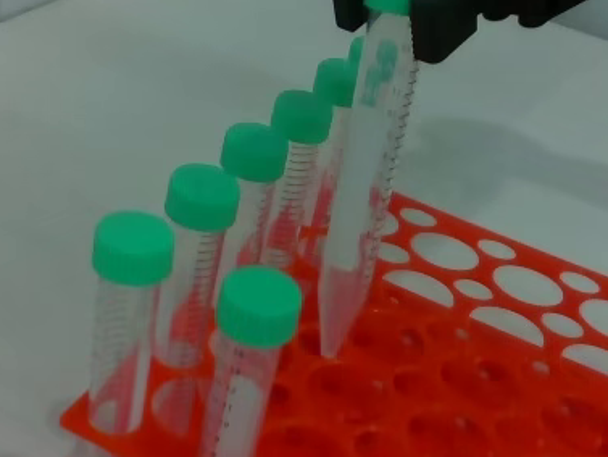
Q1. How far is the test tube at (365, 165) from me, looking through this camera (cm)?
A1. 32.1 cm

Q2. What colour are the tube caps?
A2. green

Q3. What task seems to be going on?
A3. moving a tube into or out of a rack

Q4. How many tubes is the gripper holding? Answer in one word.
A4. One

